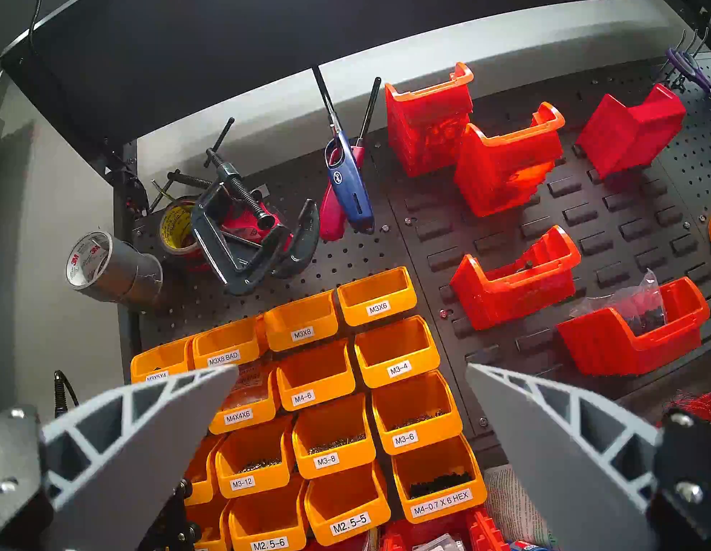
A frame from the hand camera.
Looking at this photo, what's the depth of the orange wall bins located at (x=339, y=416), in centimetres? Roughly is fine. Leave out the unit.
45
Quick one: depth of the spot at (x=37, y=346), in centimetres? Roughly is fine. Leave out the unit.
71
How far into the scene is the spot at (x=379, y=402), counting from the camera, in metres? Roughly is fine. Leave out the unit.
0.45
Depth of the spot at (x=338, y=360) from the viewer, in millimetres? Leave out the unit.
477
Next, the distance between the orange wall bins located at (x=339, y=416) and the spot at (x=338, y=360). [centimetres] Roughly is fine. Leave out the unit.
7
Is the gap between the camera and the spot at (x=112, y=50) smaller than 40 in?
yes
